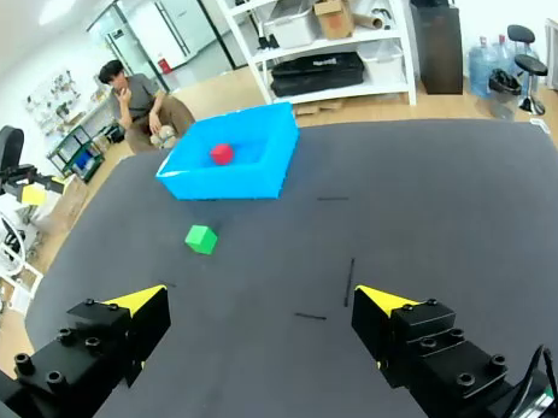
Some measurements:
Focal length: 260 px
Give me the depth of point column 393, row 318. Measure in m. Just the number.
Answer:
0.077
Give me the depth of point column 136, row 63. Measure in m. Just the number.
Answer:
3.175
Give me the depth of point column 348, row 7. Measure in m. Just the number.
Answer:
1.217
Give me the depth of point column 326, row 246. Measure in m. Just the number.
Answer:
0.307
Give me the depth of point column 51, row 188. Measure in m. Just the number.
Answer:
0.331
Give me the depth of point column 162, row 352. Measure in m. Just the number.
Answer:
0.278
